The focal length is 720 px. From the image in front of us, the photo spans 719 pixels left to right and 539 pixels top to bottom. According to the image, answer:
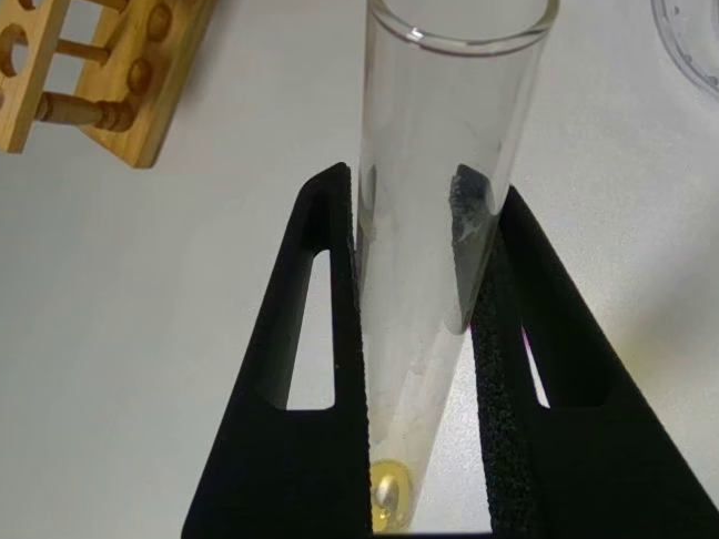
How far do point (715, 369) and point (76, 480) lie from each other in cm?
35.0

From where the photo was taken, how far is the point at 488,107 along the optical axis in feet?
0.289

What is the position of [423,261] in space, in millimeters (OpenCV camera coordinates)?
(9, -1, 107)

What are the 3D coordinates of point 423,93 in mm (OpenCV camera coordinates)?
(8, -22, 87)

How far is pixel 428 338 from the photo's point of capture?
12.0cm

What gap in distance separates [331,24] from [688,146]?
159 mm

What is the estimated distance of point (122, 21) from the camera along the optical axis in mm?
363

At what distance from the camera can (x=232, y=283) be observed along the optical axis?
0.353 meters

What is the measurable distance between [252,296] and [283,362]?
25.5 centimetres

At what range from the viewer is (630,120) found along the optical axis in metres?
0.252

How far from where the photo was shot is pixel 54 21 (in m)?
0.286

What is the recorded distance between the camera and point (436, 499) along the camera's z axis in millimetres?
302

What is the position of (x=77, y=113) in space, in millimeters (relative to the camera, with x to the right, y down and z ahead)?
(-135, -75, 335)

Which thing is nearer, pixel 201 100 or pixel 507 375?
pixel 507 375

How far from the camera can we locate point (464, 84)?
3.36 inches

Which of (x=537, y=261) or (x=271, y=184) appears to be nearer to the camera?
(x=537, y=261)

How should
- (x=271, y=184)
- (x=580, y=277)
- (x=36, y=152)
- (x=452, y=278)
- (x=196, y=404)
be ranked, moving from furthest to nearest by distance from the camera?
(x=36, y=152)
(x=196, y=404)
(x=271, y=184)
(x=580, y=277)
(x=452, y=278)

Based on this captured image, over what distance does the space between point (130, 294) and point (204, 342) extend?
0.059 meters

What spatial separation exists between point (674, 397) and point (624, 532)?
0.202 m

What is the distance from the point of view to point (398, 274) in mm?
110

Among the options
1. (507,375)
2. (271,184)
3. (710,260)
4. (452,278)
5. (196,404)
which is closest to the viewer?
(507,375)

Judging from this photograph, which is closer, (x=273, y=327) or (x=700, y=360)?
(x=273, y=327)

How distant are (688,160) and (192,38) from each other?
0.774ft
